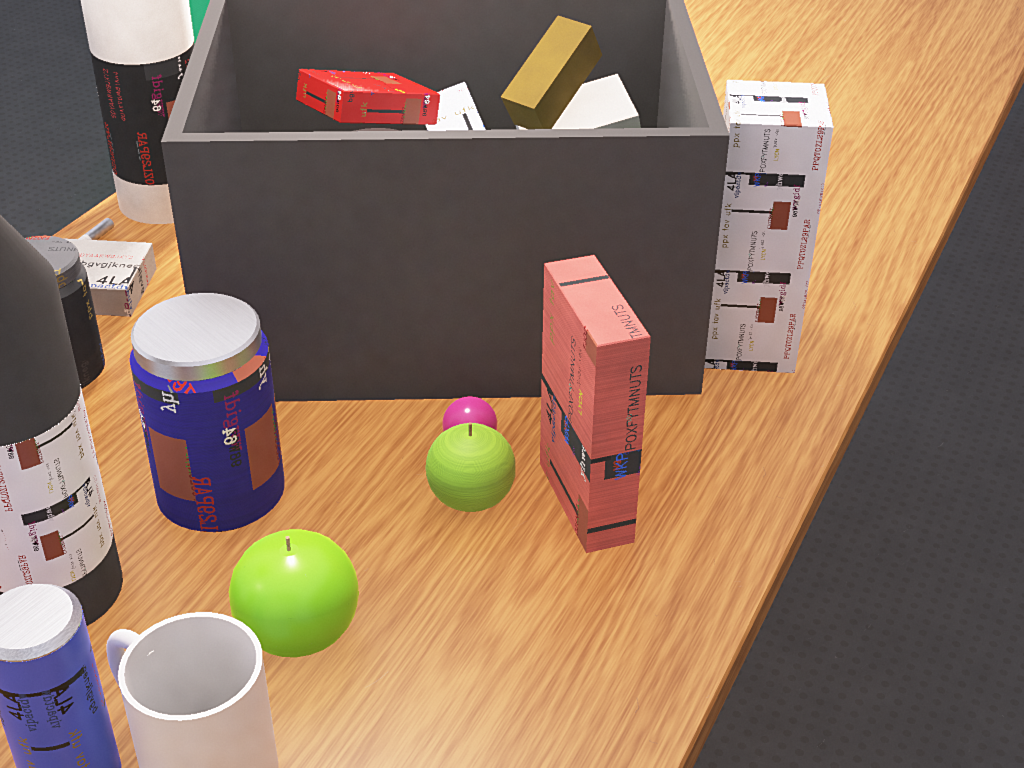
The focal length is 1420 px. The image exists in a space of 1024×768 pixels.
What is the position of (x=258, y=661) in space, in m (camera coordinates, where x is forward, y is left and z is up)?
(0.748, 0.134, -0.147)

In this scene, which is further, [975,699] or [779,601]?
[779,601]

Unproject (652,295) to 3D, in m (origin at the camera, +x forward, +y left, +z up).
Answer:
(1.029, -0.102, 0.064)

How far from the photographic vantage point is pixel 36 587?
28.82 inches

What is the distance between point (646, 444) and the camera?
103.7cm

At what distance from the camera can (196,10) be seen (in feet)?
9.274

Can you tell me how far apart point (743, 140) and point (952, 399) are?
132.2 cm

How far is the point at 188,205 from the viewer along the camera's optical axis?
971 mm

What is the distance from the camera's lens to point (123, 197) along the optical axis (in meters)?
1.281

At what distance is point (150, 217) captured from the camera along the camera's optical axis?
128.0cm

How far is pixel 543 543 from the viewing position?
953 mm

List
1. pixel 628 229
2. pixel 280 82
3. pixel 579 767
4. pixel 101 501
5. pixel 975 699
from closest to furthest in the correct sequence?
pixel 579 767 → pixel 101 501 → pixel 628 229 → pixel 280 82 → pixel 975 699

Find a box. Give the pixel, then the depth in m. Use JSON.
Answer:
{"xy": [592, 401], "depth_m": 0.870}

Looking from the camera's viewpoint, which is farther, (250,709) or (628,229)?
(628,229)

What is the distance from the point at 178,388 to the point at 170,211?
0.438 meters

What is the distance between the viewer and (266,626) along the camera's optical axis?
83.1 cm

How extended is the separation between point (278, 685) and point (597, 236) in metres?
0.378

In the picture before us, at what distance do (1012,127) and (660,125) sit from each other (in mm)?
1974
